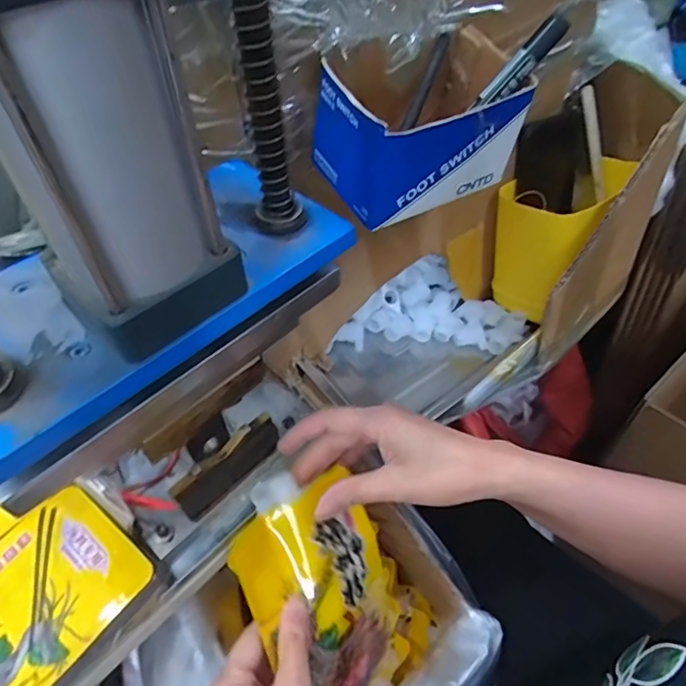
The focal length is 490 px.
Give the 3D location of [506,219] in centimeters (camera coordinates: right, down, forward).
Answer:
(16.2, -12.2, 49.0)

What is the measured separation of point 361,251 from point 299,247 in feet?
0.506

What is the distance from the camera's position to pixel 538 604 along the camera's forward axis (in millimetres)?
490

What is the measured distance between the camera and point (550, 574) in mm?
490

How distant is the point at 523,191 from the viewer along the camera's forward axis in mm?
514

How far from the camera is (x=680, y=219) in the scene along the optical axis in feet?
2.294

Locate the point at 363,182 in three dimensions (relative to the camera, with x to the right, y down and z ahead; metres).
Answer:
(0.013, -0.101, 0.313)

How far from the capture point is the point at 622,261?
499mm

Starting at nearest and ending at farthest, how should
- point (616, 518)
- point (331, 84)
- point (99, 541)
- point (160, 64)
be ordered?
point (160, 64)
point (331, 84)
point (616, 518)
point (99, 541)

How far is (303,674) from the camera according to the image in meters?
0.304

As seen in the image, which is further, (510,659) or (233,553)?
(510,659)

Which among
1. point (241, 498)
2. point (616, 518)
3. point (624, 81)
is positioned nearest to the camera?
point (616, 518)

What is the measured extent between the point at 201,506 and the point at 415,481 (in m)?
0.194

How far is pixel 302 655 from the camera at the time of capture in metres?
0.313

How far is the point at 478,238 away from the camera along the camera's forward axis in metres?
0.528

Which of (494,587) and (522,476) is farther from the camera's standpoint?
(494,587)

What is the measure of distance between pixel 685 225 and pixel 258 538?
0.720 metres

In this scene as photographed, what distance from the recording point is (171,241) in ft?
0.739

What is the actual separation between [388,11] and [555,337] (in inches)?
12.54

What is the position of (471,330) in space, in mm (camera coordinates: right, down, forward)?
(137, -14, 527)

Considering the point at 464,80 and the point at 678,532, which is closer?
the point at 678,532

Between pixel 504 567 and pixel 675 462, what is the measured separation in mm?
257

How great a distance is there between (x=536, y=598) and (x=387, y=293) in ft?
1.123
